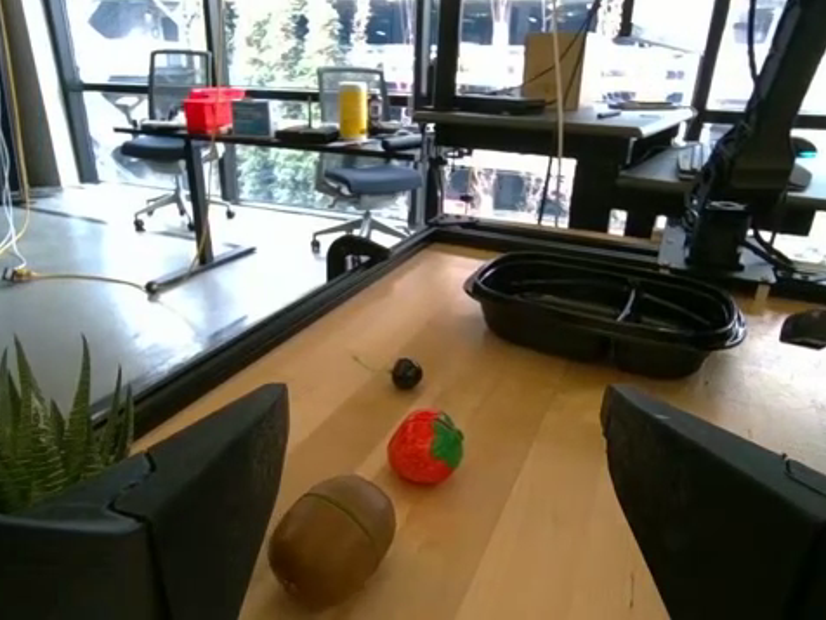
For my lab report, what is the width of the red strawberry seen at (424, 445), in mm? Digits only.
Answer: 45
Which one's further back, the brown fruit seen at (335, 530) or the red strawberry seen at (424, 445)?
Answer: red strawberry
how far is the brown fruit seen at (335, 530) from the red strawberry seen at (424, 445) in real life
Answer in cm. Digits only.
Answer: 8.9
